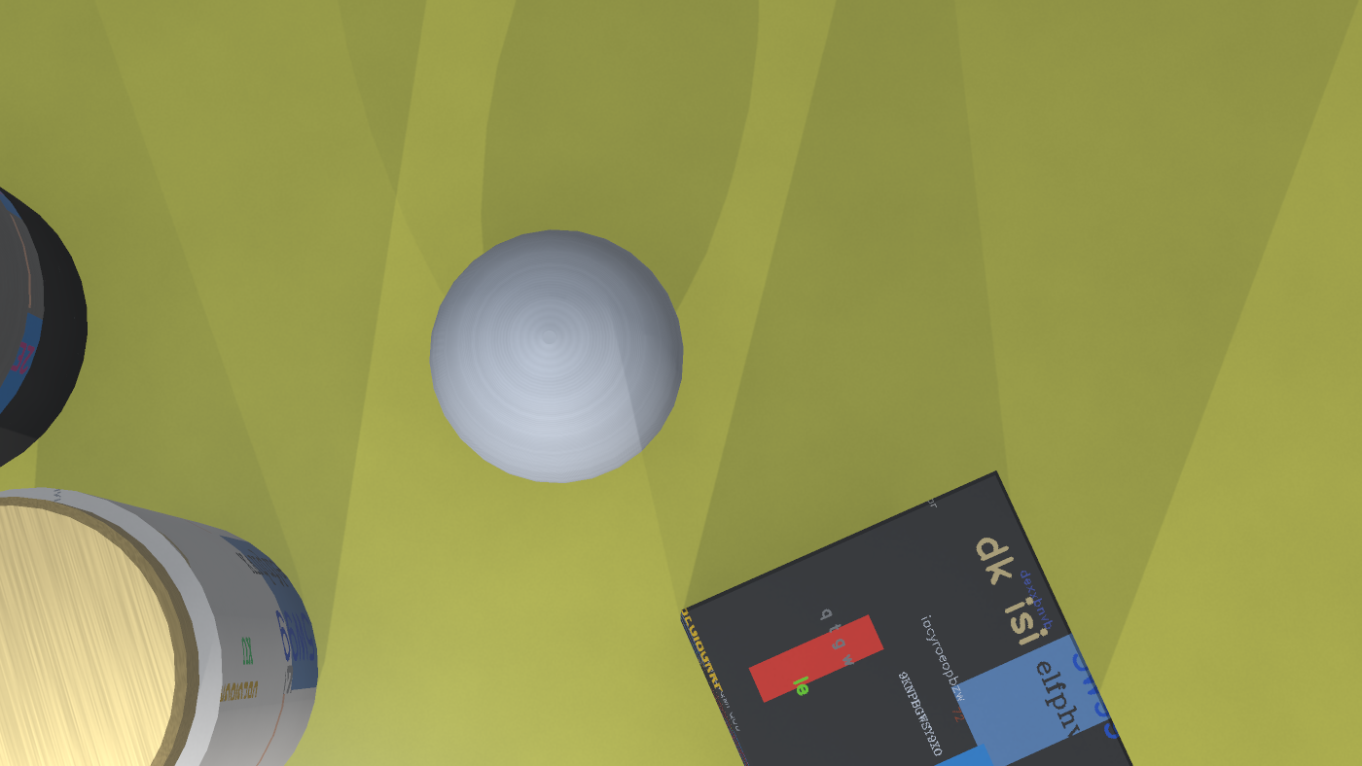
Quick one: depth of the spot at pixel <167, 510>? Give it in m.
=> approximately 0.568 m
Camera-to-ball at pixel <556, 356> range? Give it in m.
=> approximately 0.507 m
Are the camera and the spot at pixel <1132, 135> less than 0.9 m apart?
=> yes
